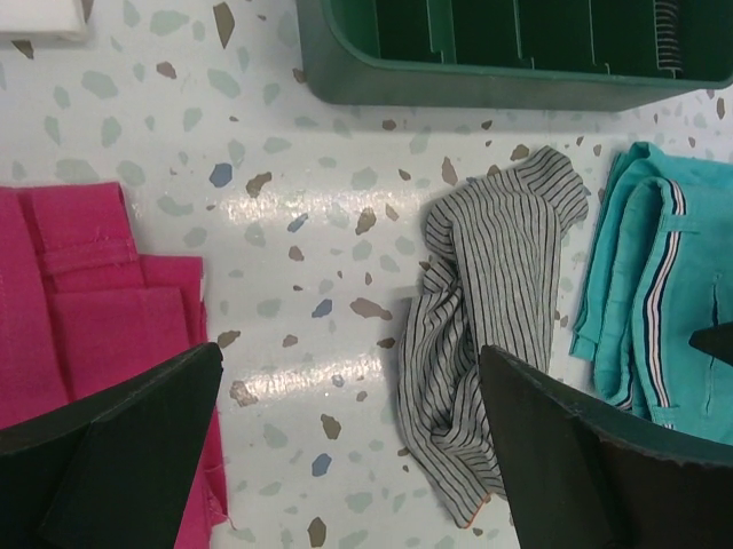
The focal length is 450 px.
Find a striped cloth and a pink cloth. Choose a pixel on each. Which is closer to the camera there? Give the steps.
Striped cloth: pixel (495, 233), depth ≈ 30.4 cm
Pink cloth: pixel (128, 311), depth ≈ 22.7 cm
Depths: 22.7 < 30.4
Closer: pink cloth
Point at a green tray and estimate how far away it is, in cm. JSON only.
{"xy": [505, 54], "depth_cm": 27.1}
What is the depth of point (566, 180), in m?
0.327
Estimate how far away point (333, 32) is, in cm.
20.2
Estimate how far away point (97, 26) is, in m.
0.242
